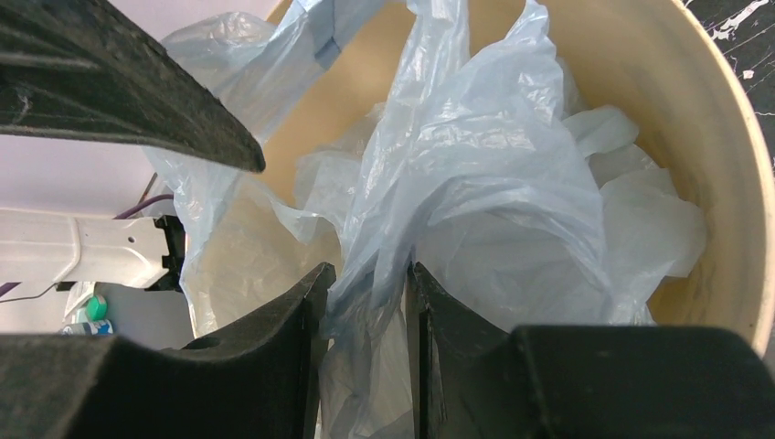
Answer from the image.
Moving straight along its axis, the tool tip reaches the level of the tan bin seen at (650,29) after 0.036 metres.
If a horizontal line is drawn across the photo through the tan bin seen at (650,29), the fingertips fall below it.
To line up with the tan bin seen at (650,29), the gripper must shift right.
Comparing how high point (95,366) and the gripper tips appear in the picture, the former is lower.
